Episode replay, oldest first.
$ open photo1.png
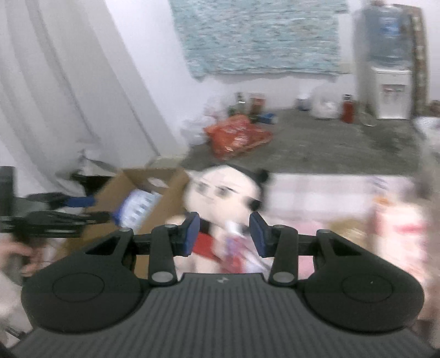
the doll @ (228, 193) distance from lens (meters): 0.35
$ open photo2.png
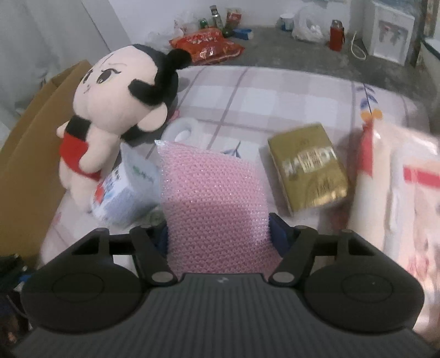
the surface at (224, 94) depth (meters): 0.27
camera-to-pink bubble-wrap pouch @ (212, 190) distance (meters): 0.11
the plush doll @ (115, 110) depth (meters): 0.19
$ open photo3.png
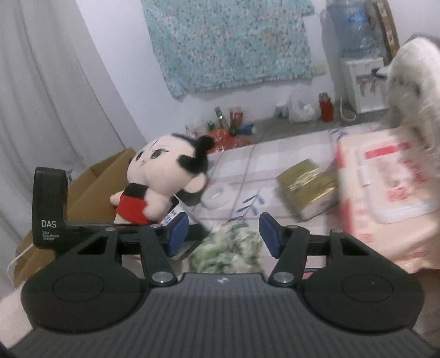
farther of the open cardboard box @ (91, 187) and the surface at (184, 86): surface at (184, 86)
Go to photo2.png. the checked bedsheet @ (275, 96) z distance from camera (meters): 0.25
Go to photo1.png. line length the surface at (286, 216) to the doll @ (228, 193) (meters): 0.14
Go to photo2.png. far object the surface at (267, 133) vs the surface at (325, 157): surface at (267, 133)
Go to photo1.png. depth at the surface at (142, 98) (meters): 1.44
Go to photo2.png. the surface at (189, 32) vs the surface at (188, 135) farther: surface at (189, 32)
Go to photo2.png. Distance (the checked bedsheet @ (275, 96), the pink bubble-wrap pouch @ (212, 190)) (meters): 0.18
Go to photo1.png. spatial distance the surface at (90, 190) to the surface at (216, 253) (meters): 1.57
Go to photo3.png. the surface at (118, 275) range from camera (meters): 0.05
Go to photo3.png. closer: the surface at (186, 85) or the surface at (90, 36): surface at (90, 36)
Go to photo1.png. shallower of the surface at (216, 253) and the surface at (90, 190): surface at (216, 253)
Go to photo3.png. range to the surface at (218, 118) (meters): 1.78
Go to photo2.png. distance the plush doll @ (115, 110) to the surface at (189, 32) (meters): 1.39
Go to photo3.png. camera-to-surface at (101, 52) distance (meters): 1.20
